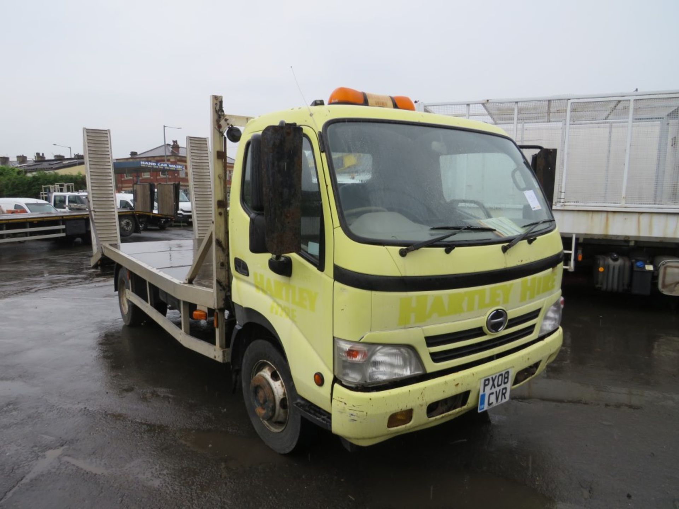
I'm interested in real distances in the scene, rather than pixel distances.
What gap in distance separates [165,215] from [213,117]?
17756mm

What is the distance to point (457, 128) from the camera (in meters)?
3.09

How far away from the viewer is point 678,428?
3.46 meters

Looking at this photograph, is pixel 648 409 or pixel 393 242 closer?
pixel 393 242

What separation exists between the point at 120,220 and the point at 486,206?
17.2 meters

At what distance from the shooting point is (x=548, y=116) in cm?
676

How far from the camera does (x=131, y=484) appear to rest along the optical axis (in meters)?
2.81

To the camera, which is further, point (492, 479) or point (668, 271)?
point (668, 271)

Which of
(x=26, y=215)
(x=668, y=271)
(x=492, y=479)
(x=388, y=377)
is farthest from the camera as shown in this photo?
(x=26, y=215)

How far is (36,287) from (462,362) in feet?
29.9

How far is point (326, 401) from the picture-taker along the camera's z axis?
237 cm

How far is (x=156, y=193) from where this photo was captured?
22234 millimetres

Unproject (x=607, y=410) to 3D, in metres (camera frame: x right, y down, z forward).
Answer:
(2.17, 1.27, 3.76)

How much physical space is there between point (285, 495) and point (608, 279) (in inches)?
224

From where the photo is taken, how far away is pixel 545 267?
2.87 metres

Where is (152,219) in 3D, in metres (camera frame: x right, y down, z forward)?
(-7.92, -1.49, 19.62)

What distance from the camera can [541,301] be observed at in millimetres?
2916

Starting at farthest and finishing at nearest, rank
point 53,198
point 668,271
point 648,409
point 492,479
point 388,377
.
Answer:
point 53,198 > point 668,271 > point 648,409 > point 492,479 > point 388,377

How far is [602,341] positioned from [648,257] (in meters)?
1.86

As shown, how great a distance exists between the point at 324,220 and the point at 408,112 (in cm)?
103

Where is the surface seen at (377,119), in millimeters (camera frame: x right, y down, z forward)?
(222, -798, 2732)

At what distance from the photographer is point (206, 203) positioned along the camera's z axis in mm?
7285

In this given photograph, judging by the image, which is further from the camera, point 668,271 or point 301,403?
point 668,271
